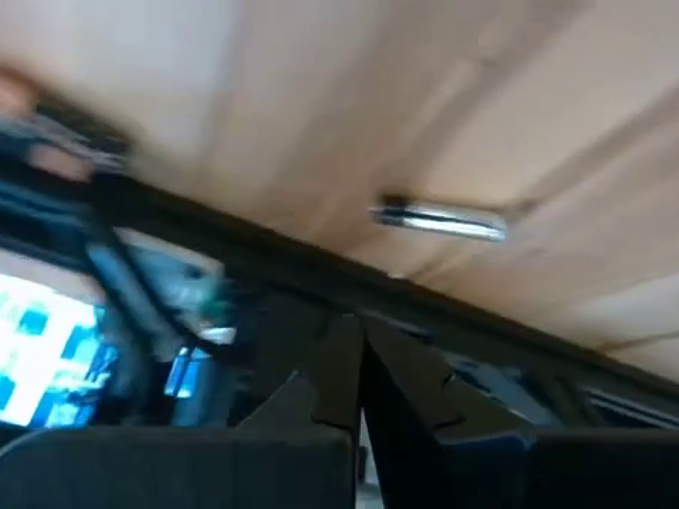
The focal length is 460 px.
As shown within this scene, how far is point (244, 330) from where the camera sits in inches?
7.30

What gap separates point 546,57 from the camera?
10.9 centimetres

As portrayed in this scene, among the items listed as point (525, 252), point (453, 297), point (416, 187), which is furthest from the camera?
point (453, 297)

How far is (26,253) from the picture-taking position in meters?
0.203

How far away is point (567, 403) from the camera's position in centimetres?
22.7

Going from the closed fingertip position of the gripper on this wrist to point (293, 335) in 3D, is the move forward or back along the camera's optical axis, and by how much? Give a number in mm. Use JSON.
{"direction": "forward", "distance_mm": 64}

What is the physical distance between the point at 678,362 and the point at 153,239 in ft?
0.882

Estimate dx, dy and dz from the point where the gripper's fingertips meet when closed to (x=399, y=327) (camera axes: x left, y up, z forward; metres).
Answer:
(-0.021, -0.012, 0.096)

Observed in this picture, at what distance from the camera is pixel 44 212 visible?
0.560 feet

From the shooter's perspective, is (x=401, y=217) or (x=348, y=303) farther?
(x=348, y=303)

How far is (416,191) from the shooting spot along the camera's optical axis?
0.522 feet

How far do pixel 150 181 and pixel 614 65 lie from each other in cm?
15.7

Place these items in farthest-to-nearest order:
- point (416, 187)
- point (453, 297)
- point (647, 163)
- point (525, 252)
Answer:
point (453, 297)
point (525, 252)
point (416, 187)
point (647, 163)

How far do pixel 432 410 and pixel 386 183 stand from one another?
105 millimetres

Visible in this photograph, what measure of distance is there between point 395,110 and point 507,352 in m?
0.146

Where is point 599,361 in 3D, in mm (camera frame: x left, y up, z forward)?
(-139, -58, 250)

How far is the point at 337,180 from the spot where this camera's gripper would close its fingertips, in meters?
0.069

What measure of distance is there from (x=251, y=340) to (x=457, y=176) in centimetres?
9.9

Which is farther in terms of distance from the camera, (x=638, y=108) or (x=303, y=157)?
(x=303, y=157)

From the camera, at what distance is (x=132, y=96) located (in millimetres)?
141

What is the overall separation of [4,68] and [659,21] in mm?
177

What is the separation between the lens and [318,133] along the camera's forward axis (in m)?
0.143

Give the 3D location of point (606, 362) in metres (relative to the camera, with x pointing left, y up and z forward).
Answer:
(-0.144, -0.059, 0.252)

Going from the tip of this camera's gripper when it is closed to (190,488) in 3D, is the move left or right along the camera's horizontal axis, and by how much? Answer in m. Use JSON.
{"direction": "left", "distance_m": 0.018}

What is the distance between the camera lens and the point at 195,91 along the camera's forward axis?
0.444ft

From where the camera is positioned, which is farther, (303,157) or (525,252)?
(525,252)

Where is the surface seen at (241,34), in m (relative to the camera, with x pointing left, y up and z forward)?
(0.025, 0.057, 0.117)
